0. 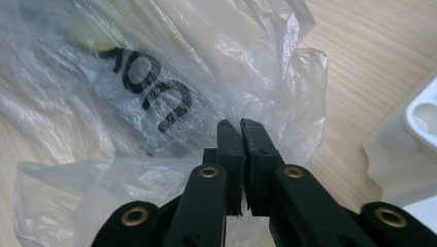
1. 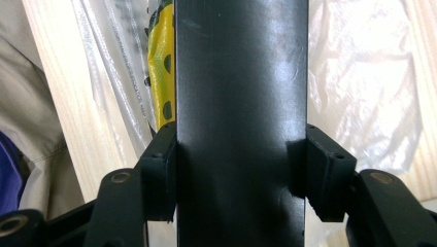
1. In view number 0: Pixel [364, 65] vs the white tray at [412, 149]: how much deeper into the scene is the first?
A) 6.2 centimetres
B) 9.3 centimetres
B
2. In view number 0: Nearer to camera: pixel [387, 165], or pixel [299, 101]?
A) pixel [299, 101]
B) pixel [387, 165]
B
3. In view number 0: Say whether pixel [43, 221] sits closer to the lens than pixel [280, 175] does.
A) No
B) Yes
A
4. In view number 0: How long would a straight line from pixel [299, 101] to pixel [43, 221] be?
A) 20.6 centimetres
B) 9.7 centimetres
A
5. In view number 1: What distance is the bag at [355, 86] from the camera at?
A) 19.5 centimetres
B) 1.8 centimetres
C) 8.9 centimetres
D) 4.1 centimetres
A
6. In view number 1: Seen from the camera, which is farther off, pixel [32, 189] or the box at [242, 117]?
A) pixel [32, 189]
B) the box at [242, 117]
A
